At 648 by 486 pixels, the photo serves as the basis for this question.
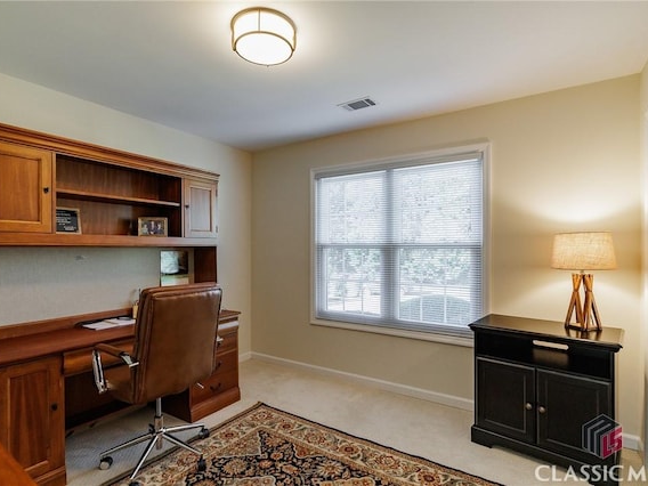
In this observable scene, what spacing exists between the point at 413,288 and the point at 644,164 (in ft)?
6.12

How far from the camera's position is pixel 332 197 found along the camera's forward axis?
3.97 m

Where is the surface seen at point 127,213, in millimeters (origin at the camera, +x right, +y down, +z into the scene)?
(-1717, -254, 3105)

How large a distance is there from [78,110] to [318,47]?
2034 millimetres

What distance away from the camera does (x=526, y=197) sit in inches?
116

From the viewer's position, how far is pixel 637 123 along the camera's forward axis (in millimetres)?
2576

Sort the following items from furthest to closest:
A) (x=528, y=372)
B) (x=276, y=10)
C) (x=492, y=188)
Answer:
(x=492, y=188) > (x=528, y=372) > (x=276, y=10)

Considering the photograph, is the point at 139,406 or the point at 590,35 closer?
the point at 590,35

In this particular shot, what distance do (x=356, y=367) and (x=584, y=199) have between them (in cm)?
247

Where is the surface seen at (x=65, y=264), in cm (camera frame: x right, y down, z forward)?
(-197, 16, 269)

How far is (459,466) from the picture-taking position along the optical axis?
2333mm

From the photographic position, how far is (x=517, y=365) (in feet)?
8.16

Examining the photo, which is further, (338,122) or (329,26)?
(338,122)

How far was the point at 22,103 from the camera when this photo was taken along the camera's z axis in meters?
2.51

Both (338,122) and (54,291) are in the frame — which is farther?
(338,122)

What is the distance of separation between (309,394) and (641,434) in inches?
96.2

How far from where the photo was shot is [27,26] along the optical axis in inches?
75.1

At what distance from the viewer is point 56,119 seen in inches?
106

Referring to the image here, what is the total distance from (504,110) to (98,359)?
3.47 meters

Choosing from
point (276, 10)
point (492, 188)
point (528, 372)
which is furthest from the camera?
point (492, 188)

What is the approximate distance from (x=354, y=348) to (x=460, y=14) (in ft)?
9.75

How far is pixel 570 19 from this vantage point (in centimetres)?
194

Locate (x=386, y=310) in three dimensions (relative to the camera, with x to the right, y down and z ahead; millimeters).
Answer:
(609, 669, 3602)
